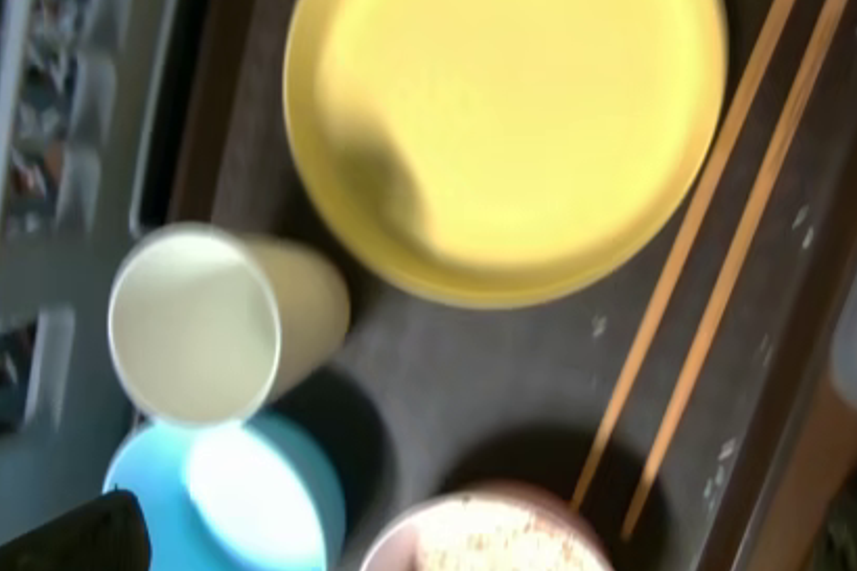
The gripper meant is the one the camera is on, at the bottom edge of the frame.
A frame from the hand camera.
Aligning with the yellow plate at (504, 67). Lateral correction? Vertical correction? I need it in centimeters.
1.2 cm to the right, then 4.2 cm up
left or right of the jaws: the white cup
left
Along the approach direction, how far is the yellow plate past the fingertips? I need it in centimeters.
roughly 23.9 cm
